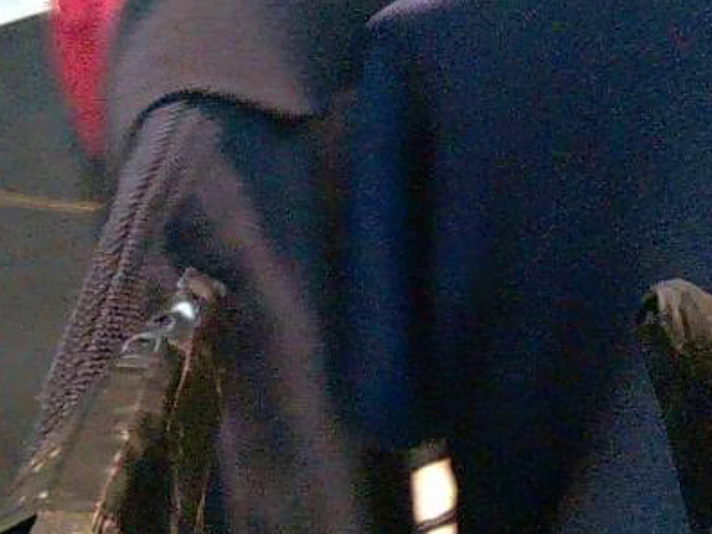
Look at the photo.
From the look of it, the surface at (x=702, y=315) is 3.6 inches from the camera.
From the look of it, the surface at (x=18, y=500) is 2.7 inches from the camera.
From the look of it, the surface at (x=112, y=506) is 2.7 inches from the camera.
